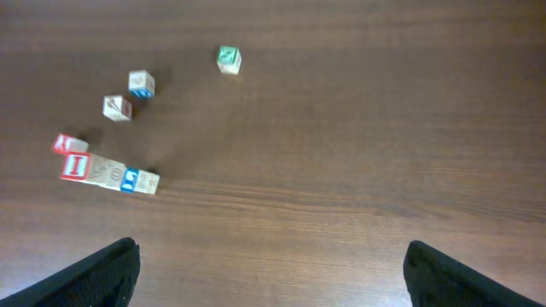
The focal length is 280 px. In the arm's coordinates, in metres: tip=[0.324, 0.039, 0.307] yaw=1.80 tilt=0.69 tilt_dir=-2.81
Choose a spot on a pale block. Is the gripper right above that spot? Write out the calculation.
Pale block: at (116, 106)
Spot straight below the gripper: (289, 231)
Gap right in the image: about -0.274 m
Gap up in the image: about 0.190 m
Image right, in the arm's axes = (cos(yaw), sin(yaw)) = (cos(1.80), sin(1.80)) = (-0.227, 0.974)
Image up, in the arm's axes = (-sin(yaw), cos(yaw)) = (-0.974, -0.227)
Move = gap right * image right + gap up * image up = -0.274 * (-0.227, 0.974) + 0.190 * (-0.974, -0.227) = (-0.123, -0.310) m
Goal = tip + move = (0.324, 0.039) + (-0.123, -0.310) = (0.201, -0.271) m
Length of the move = sqrt((-0.123)^2 + (-0.310)^2) = 0.334 m
Lined up (within 0.02 m)? 0.334 >= 0.02, so no
